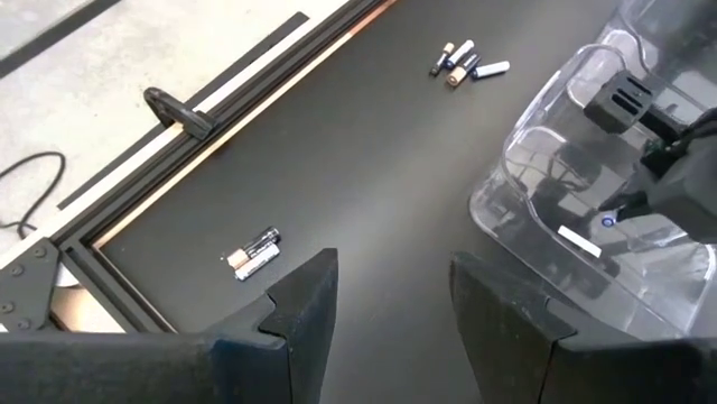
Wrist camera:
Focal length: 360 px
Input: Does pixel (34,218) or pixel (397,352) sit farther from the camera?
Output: Pixel (34,218) is more distant.
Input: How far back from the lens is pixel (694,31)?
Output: It's roughly 0.46 metres from the lens.
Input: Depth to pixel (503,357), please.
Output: It's roughly 0.07 metres from the lens.
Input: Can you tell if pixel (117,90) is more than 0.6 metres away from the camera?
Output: Yes
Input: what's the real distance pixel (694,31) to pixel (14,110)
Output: Best guess: 1.94 metres.
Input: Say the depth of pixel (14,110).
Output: The camera is 1.34 metres from pixel (14,110).
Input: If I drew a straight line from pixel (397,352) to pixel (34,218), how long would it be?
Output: ~1.44 metres
